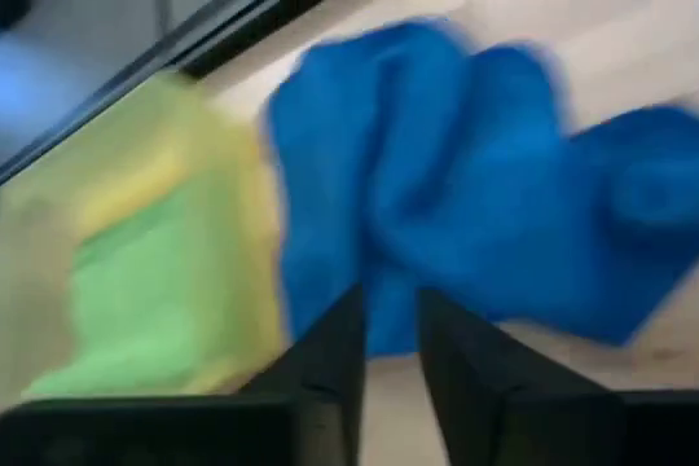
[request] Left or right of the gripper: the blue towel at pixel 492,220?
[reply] Right
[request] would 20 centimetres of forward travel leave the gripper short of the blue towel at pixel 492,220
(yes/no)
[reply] No
